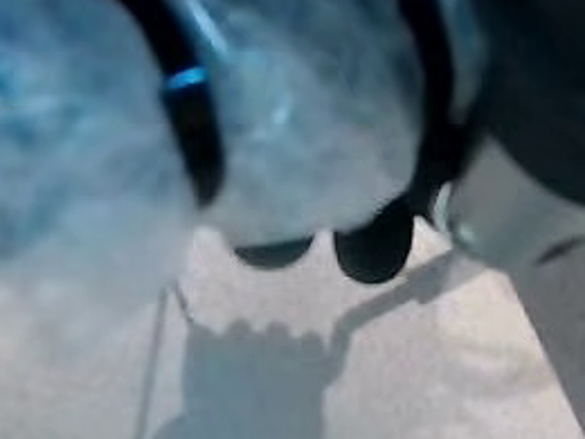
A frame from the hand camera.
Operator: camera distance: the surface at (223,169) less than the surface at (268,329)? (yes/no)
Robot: Yes
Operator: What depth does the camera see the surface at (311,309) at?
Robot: Around 425 mm
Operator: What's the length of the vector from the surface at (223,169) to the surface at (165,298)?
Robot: Around 339 mm
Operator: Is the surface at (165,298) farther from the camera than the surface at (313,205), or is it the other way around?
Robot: The surface at (165,298)
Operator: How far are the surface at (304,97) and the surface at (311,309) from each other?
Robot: Around 353 mm
